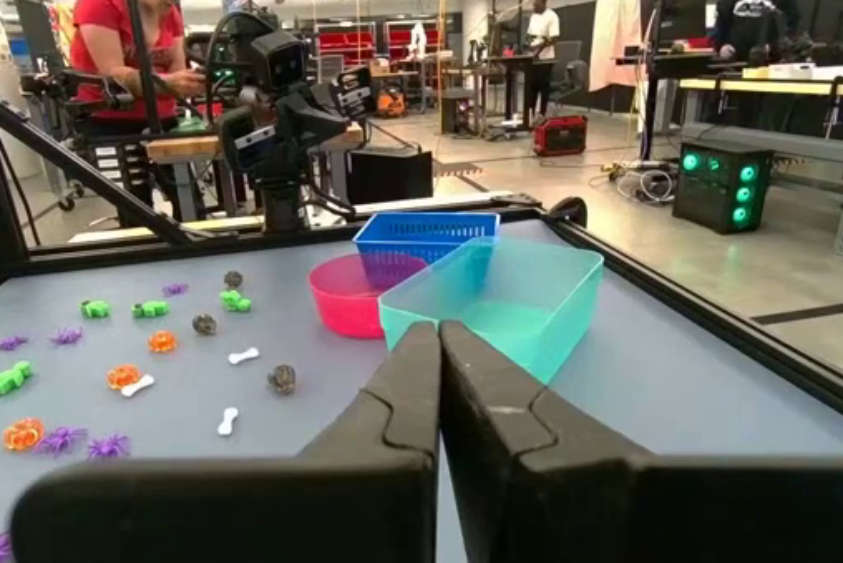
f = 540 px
Looking at this photo, which direction (right or left) should the gripper shift to avoid the teal bin at [510, 286]? Answer: left
Which way, left or right, should the teal bin at [510, 286] be dragged across the image to reach the white bone at [145, 381]? Answer: left
On the screen, to get to the teal bin at [510, 286], which vertical direction does the white bone at [145, 381] need to take? Answer: up
